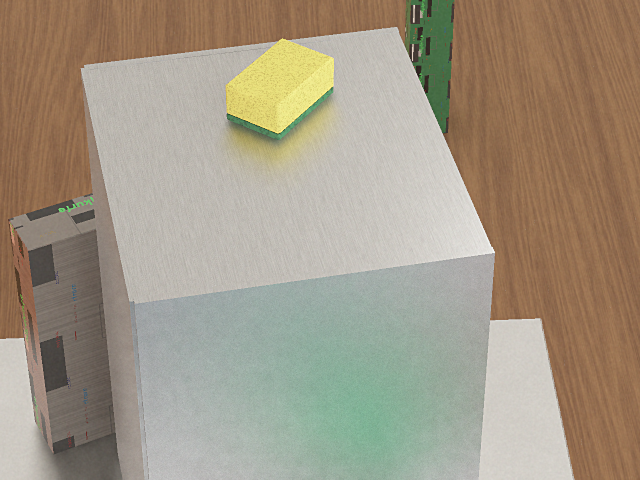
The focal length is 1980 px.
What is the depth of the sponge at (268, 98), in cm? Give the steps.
Physical size ≈ 9.4 cm
Endpoints: (240, 123), (319, 53)
Size in pixels = √((319 − 240)² + (123 − 53)²) = 106 px
Distance from the camera = focal length × physical size ÷ size in pixels = 1980 × 9.4 ÷ 106 = 175.6 cm
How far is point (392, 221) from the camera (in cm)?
159.9
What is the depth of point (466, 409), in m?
1.676
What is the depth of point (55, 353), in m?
1.993
